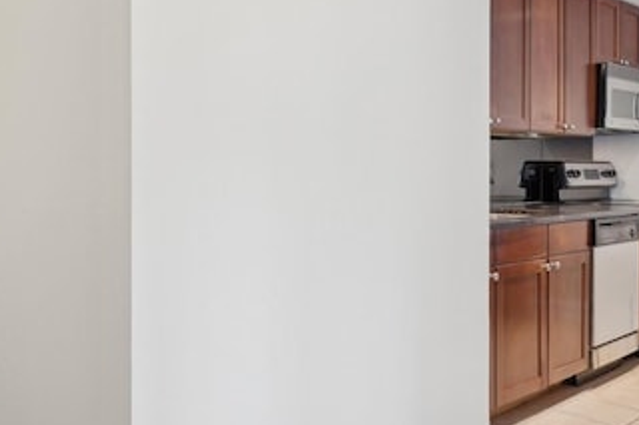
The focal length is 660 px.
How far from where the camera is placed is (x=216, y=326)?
5.26 feet

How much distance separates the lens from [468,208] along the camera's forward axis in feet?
8.05

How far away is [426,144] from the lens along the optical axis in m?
2.25

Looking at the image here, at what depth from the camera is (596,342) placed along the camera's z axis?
365cm

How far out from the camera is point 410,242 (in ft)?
7.21

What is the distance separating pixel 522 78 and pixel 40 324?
9.09ft

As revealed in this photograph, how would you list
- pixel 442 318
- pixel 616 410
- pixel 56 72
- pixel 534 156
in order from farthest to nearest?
pixel 534 156 → pixel 616 410 → pixel 442 318 → pixel 56 72

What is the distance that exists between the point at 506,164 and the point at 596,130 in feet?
1.94

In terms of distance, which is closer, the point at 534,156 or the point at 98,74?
the point at 98,74

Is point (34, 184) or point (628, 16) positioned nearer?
point (34, 184)

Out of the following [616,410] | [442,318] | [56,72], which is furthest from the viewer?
[616,410]

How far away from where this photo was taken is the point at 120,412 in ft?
4.77

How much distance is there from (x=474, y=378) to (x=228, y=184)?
135cm

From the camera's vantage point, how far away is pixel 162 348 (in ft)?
4.85

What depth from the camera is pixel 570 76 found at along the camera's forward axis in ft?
13.3

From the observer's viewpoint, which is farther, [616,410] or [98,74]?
[616,410]

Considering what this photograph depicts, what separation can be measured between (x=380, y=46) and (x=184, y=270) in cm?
97

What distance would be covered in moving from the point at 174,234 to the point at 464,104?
4.32 ft

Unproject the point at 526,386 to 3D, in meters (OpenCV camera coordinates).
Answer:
(0.88, 0.76, 3.12)

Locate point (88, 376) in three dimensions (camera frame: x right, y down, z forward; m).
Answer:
(-0.58, 0.41, 1.58)

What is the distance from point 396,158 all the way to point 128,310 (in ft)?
3.42

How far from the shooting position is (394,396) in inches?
84.7

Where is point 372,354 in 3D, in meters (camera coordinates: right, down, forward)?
(0.15, 0.43, 2.06)
